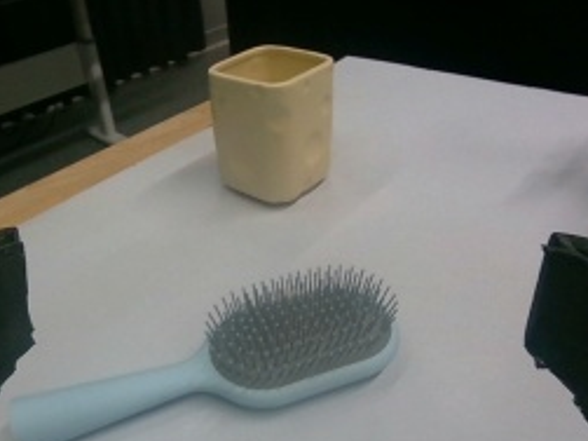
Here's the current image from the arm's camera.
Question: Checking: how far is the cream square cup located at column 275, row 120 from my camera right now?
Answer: Somewhere near 0.393 m.

